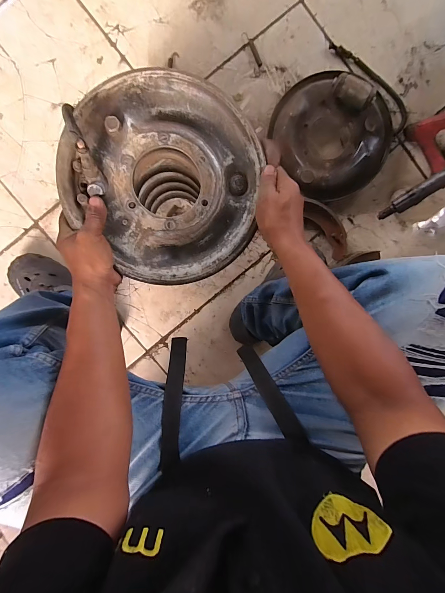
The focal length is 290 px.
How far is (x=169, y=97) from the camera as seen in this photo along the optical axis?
38.6cm

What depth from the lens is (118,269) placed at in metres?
0.395

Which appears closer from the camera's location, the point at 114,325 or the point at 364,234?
the point at 114,325

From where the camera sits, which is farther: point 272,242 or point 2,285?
point 2,285

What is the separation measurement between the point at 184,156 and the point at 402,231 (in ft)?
1.953

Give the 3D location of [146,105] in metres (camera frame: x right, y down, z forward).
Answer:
(-0.102, -0.257, 0.389)

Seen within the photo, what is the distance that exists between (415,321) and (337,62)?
67.6 centimetres

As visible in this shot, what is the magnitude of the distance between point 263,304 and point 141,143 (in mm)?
364

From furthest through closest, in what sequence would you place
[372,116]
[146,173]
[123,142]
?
1. [372,116]
2. [146,173]
3. [123,142]

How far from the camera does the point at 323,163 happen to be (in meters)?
0.675

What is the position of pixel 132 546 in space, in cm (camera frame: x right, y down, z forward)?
(-6.7, 18.5, 21.4)

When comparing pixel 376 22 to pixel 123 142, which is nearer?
pixel 123 142

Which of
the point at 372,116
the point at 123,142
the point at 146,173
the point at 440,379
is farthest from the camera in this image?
the point at 372,116

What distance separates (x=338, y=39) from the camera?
67.4 centimetres

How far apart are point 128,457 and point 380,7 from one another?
1.036 metres

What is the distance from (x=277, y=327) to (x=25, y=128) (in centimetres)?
73.4

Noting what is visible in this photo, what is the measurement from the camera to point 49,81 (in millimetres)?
661

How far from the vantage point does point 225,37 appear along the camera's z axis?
66.5 cm

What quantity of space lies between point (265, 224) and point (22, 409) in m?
0.342

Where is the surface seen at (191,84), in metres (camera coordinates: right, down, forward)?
(-0.041, -0.275, 0.375)

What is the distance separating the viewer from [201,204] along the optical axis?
0.409 m

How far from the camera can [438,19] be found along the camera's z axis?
2.229ft

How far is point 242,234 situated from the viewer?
412 mm
